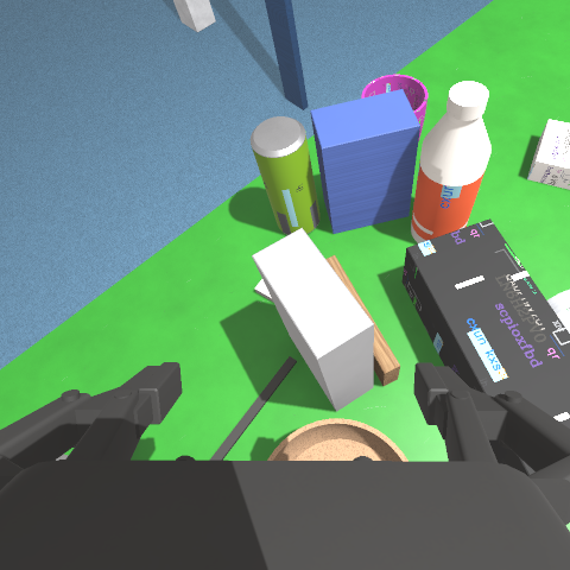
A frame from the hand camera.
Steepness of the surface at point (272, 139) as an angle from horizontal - 0°
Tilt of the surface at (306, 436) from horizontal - 80°
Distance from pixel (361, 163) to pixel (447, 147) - 0.084m
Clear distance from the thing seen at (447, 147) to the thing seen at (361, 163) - 0.006m
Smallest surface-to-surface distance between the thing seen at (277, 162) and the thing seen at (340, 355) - 0.106m
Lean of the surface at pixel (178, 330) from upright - 90°
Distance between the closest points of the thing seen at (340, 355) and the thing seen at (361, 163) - 0.105m
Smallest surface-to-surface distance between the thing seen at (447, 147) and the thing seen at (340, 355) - 0.137m
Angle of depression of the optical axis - 60°
